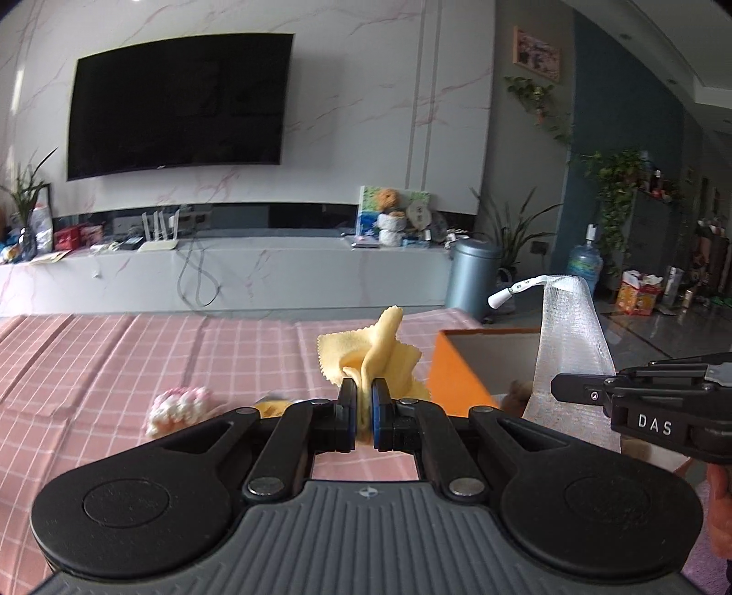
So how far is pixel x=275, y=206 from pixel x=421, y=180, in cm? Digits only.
79.8
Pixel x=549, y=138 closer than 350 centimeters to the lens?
Yes
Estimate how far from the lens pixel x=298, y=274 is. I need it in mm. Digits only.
1550
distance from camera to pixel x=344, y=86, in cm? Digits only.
146.3
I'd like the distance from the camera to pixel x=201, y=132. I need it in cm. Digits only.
129.1
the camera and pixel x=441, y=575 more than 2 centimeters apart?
Yes
